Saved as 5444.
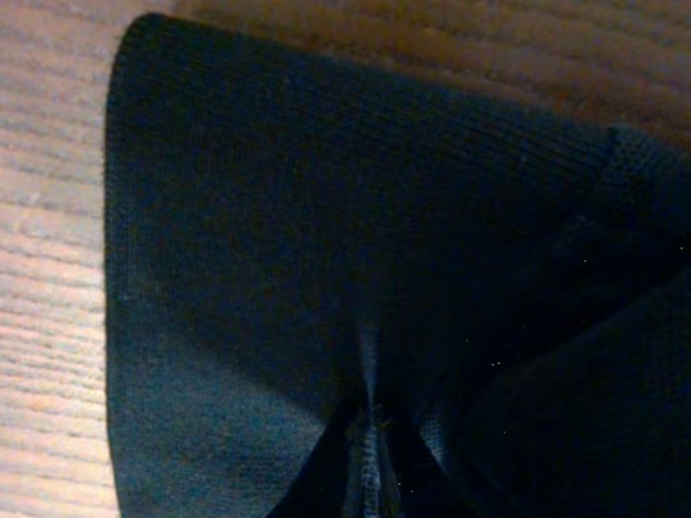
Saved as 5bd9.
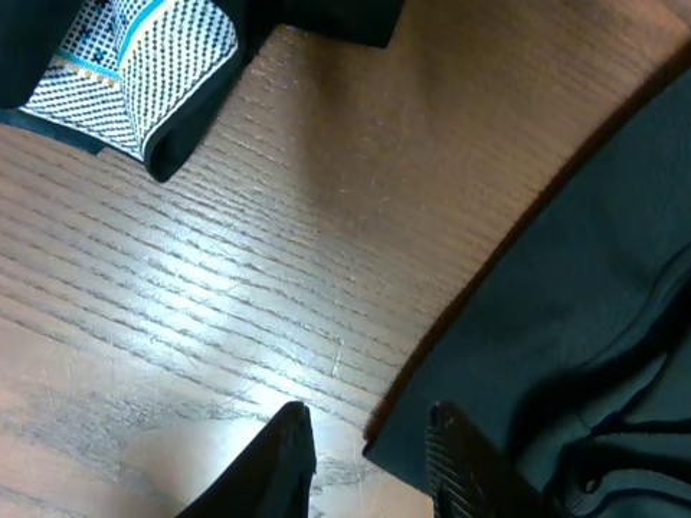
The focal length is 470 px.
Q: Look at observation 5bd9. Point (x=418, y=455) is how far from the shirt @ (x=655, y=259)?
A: 12.7 centimeters
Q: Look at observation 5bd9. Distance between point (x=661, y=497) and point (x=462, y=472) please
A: 18.0 centimeters
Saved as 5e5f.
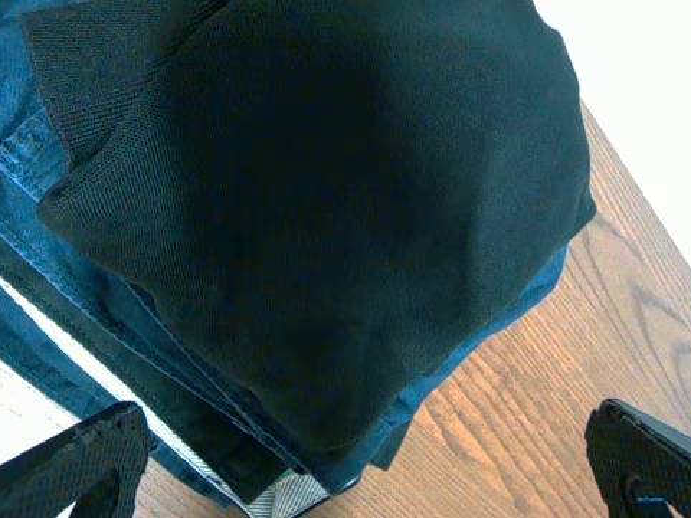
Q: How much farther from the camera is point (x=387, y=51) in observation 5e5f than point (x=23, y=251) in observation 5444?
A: 7.1 centimeters
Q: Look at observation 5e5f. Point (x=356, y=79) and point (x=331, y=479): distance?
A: 16.4 centimeters
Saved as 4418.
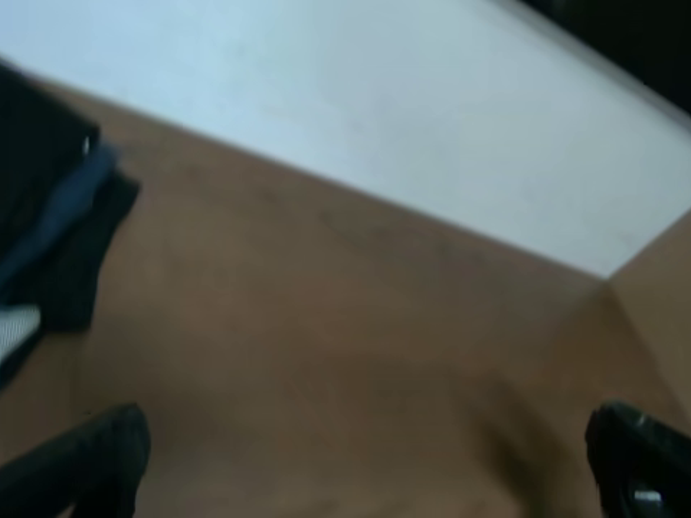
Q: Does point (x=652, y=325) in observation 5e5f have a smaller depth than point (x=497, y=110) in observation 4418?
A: yes
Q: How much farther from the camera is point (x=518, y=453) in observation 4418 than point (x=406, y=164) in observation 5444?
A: 53.5 centimeters
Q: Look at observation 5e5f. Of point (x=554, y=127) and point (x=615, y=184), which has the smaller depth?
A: point (x=554, y=127)
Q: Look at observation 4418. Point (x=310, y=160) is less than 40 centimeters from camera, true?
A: no
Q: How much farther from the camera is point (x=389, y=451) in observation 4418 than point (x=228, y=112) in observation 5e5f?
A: 37.1 centimeters
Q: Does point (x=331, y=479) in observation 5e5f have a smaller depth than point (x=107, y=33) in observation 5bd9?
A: no
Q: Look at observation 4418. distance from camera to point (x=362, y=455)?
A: 49.7 centimeters
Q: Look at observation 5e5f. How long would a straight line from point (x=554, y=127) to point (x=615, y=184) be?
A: 32.2 centimeters
